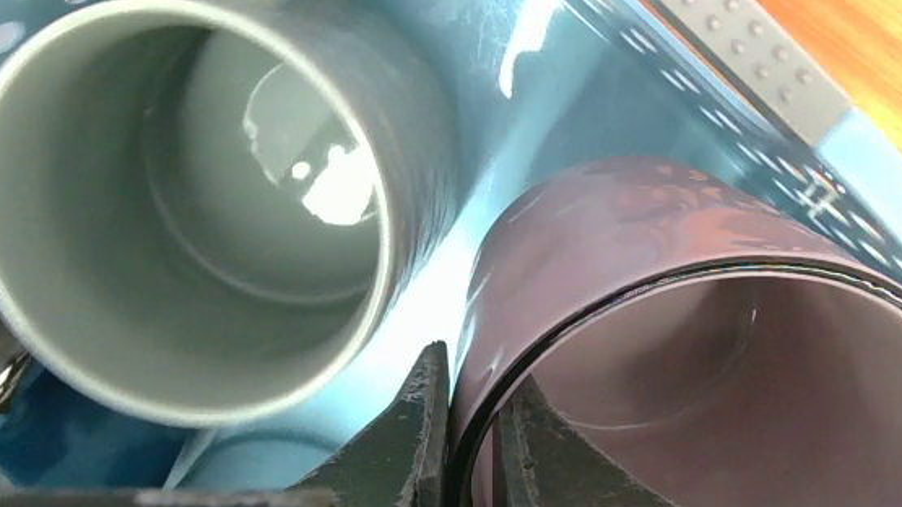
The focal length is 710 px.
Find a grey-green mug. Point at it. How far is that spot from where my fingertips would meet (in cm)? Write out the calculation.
Where the fingertips would meet: at (474, 361), depth ≈ 14.9 cm
Grey-green mug: at (212, 190), depth ≈ 21.8 cm
Ahead = object depth - fingertip depth = 21.8 - 14.9 = 6.9 cm
Right of the fingertips ≈ -8.2 cm
Down from the fingertips ≈ -4.5 cm
Distance = √(ahead² + right² + down²) = √(6.9² + (-8.2)² + (-4.5)²) = 11.6 cm
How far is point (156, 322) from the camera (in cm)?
18.2
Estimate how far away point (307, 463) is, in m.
0.253
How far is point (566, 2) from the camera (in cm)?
19.8
